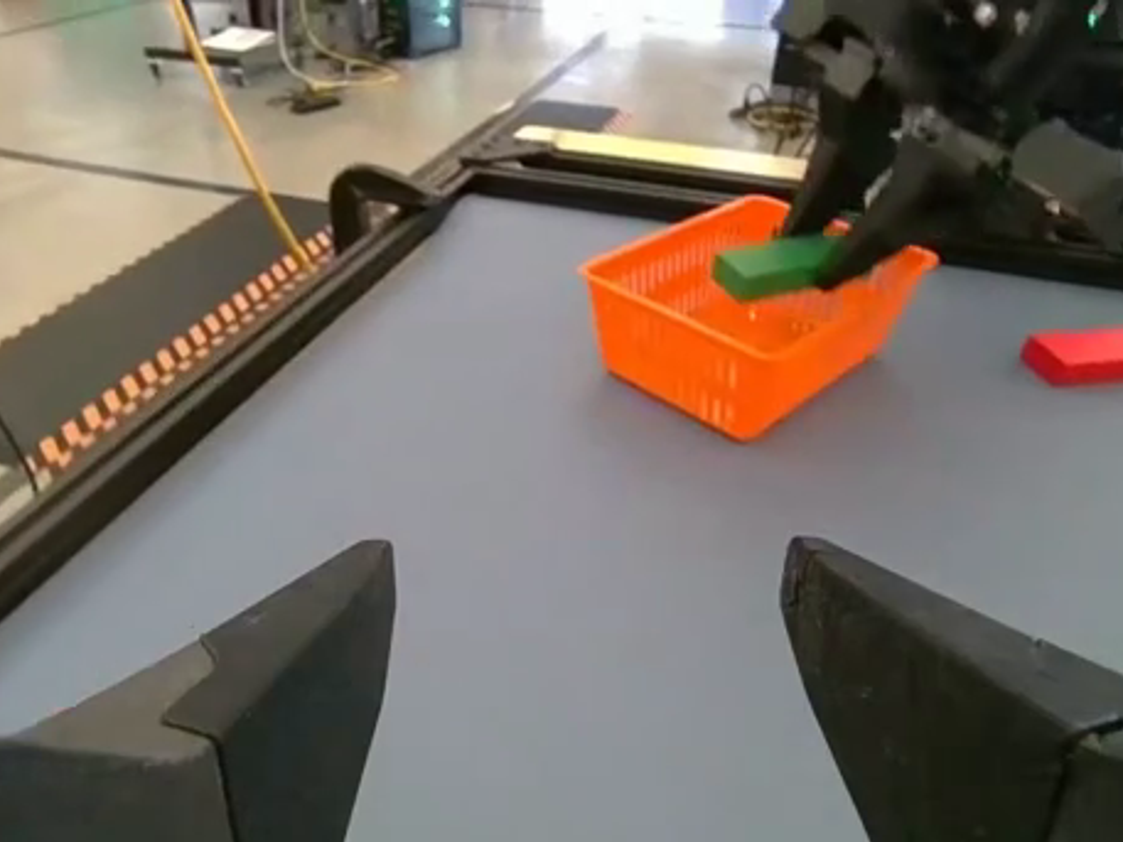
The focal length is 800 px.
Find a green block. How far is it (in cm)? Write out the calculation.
Position in the image: (758, 271)
Endpoints: (716, 281), (827, 256)
Span in pixels = sqrt((827 - 716)^2 + (281 - 256)^2) = 114 px
True span ≈ 5.3 cm
Depth = focal length * true span / span in pixels = 800 * 5.3 / 114 = 37.2 cm
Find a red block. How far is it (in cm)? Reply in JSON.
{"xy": [1107, 354], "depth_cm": 40.3}
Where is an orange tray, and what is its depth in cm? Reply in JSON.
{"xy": [735, 359], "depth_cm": 33.5}
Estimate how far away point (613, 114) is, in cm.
362.3
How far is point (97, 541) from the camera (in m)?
0.323
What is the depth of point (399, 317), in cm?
46.4
